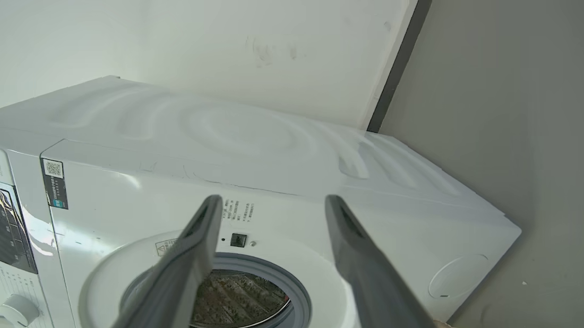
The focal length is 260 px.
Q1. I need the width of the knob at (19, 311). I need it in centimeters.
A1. 5.6 centimeters

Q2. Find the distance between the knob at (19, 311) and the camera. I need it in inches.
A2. 16.0 inches

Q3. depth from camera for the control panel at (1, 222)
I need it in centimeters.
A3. 34.3 centimeters

